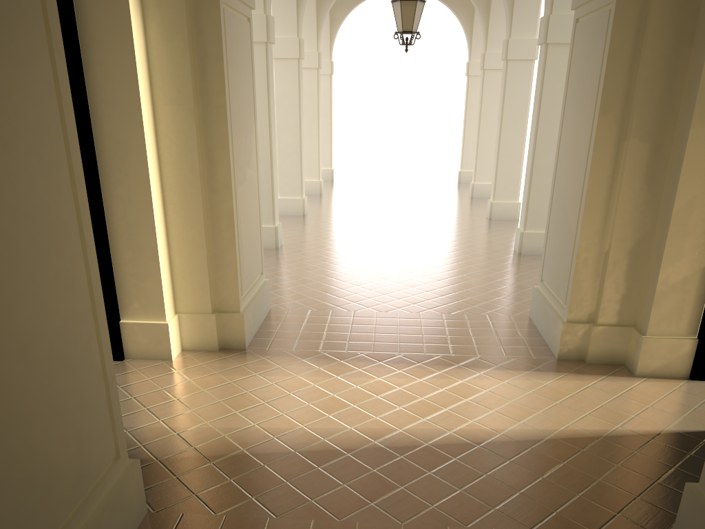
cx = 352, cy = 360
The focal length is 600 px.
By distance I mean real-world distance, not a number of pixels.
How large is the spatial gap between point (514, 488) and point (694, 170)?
3.49 metres

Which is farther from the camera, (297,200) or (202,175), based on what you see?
(297,200)

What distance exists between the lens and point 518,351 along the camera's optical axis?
22.7 feet

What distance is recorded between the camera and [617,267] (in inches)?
245

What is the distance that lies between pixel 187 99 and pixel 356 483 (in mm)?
4055

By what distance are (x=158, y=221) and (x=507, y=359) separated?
398 centimetres

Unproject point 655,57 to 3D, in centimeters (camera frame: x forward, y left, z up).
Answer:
(546, -274, 275)

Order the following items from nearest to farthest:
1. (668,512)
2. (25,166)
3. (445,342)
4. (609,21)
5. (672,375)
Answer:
(25,166) < (668,512) < (609,21) < (672,375) < (445,342)

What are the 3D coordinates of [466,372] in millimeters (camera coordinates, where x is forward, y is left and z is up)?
(6340, -1198, -129)

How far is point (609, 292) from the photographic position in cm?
633

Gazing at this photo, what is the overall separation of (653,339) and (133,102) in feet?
18.3

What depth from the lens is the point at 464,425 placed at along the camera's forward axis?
5.30 meters

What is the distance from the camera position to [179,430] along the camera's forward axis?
17.0ft

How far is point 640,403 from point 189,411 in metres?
4.23

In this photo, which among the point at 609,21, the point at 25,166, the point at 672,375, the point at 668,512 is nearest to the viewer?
the point at 25,166

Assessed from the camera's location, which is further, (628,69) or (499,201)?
(499,201)

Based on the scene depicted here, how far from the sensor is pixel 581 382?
20.2 ft

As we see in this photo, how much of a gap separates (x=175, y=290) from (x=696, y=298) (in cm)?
540

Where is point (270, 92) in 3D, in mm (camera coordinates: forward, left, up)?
(10749, 1454, 4777)

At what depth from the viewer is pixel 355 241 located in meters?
12.4

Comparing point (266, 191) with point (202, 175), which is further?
point (266, 191)

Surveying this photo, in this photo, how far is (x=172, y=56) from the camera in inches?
225

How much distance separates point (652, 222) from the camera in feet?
19.8
